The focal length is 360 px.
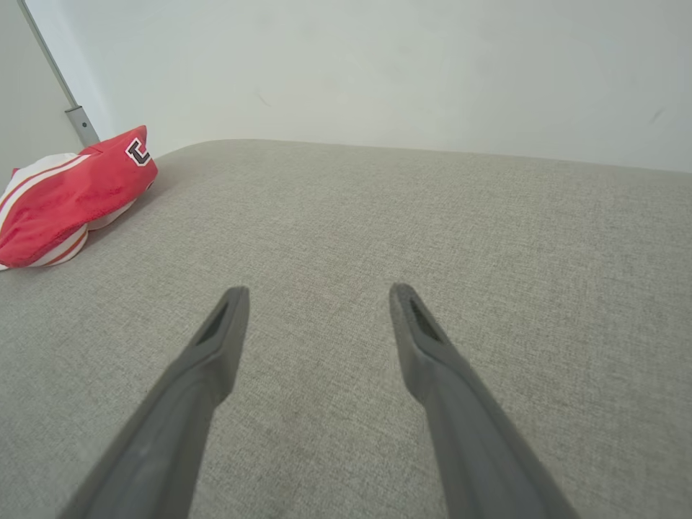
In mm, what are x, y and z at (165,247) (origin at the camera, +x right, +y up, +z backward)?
(-133, 9, -255)

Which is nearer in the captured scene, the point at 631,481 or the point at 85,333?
the point at 631,481

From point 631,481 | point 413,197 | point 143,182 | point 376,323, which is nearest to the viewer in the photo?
point 631,481

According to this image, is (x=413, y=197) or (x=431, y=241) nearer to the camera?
(x=431, y=241)

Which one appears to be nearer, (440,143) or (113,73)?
(440,143)

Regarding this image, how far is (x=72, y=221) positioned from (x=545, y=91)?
19.34 inches

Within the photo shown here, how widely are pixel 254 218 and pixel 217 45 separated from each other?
523 millimetres

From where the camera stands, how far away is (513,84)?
432mm

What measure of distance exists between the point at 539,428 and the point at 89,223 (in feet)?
1.156

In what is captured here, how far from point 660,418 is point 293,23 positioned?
0.612 metres

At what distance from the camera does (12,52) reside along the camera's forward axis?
0.783 meters

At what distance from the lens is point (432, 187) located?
0.903ft

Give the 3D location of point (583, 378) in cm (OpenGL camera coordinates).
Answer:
(8.7, -4.3, -12.8)

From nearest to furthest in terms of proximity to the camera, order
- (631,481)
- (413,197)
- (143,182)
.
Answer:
(631,481) → (413,197) → (143,182)

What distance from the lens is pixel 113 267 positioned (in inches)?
9.80

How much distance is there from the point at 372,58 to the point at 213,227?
37.0cm

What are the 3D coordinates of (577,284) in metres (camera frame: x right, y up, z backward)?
(0.108, -0.012, -0.167)

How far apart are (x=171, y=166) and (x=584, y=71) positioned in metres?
0.470

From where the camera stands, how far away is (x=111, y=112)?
908 millimetres

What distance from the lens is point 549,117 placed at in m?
0.428

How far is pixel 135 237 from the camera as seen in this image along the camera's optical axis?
27.9cm

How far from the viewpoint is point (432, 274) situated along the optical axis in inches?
7.31

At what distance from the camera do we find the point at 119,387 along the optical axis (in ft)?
0.540
